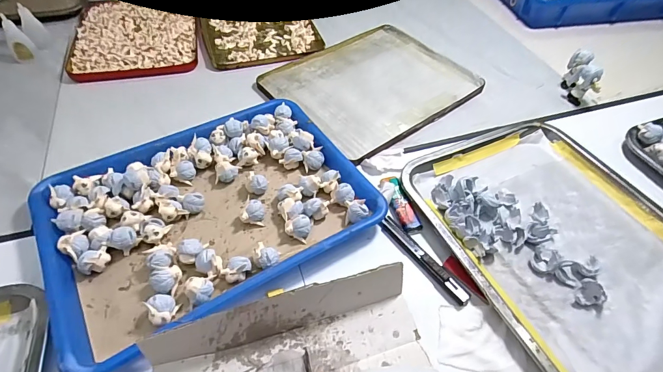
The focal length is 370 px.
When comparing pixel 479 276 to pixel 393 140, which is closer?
pixel 479 276

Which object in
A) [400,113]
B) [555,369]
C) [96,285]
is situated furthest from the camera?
[400,113]

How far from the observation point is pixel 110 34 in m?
0.63

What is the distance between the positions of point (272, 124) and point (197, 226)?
166 millimetres

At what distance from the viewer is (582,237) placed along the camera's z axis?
419 millimetres

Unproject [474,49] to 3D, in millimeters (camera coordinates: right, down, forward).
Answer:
(256, -245, 664)

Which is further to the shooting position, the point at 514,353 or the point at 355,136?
the point at 355,136

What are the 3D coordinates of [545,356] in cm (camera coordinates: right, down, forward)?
(18.7, 14.9, 32.4)

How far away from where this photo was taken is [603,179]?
46.7 centimetres

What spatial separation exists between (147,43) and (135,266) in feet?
1.32

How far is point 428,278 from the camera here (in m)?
0.39

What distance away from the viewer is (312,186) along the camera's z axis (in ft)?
1.42

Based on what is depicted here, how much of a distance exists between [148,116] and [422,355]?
1.541ft

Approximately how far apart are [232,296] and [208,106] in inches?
12.66

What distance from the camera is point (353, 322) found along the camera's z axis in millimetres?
350

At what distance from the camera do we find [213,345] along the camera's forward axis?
31.8 centimetres

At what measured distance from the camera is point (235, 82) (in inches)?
22.96

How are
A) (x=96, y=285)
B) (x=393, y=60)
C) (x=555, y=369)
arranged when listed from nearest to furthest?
(x=555, y=369)
(x=96, y=285)
(x=393, y=60)

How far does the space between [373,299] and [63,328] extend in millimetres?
270

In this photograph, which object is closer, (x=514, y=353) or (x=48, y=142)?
(x=514, y=353)

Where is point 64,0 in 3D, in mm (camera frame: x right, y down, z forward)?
(-509, -354, 708)

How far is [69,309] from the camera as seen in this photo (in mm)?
329

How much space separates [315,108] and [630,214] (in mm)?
416
